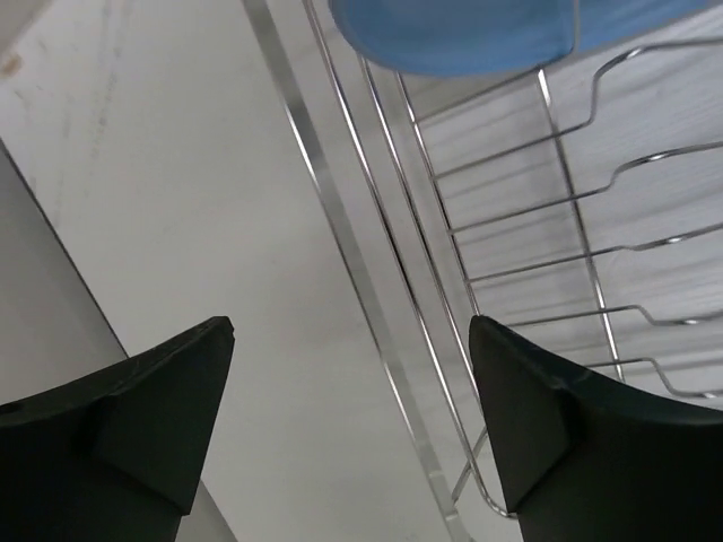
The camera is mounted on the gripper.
camera-to-point x=255, y=492 distance ... 41.6 centimetres
viewer distance to point x=183, y=515 ... 11.1 centimetres
point x=190, y=17-point x=146, y=370 closer to camera ... point x=146, y=370
range point x=255, y=492 to point x=246, y=60 ... 36.9 centimetres
